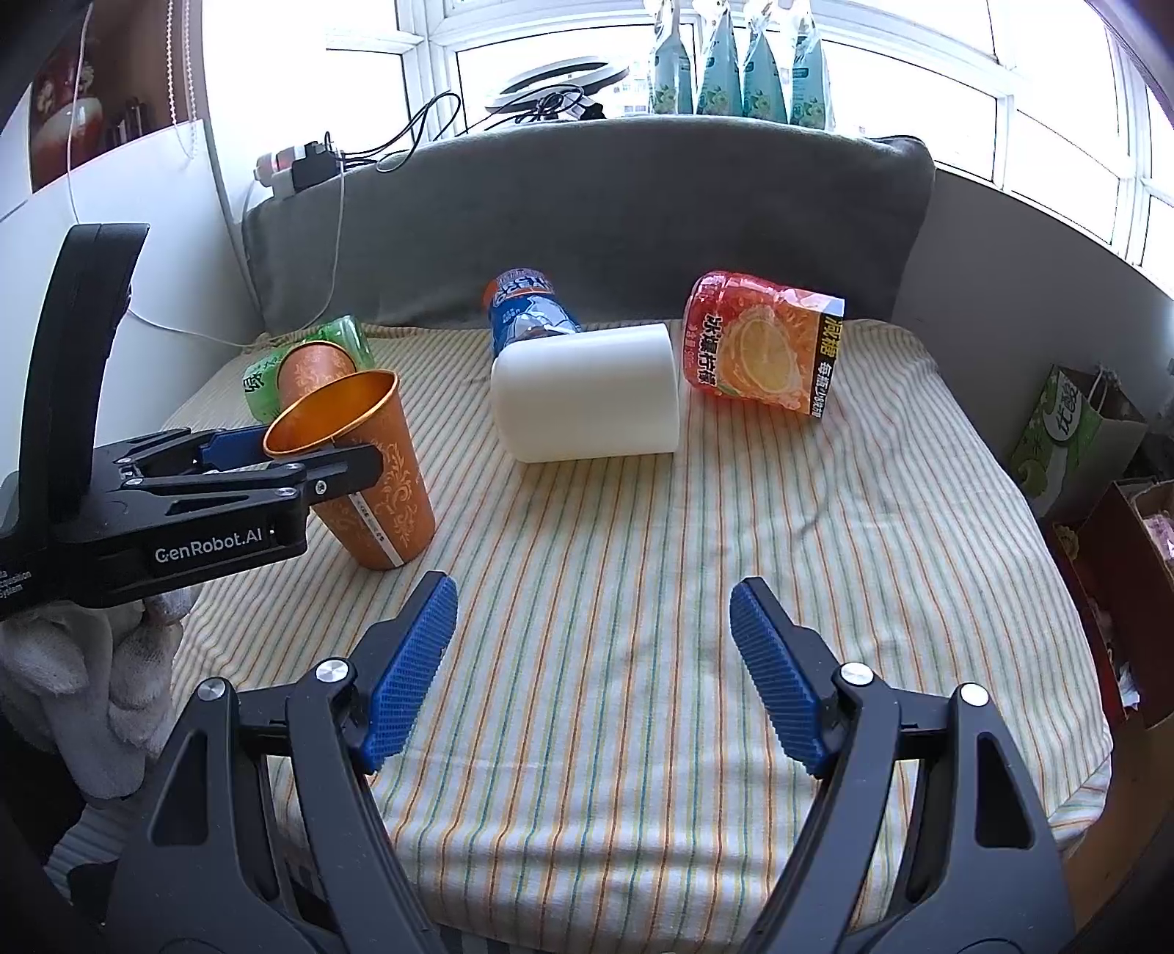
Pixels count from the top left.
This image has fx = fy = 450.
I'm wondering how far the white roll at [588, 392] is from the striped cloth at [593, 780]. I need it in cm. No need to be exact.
18
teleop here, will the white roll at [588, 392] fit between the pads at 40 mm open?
nope
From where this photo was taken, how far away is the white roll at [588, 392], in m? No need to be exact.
0.23
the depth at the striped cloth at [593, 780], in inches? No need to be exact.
5
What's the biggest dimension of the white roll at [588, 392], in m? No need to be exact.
0.10
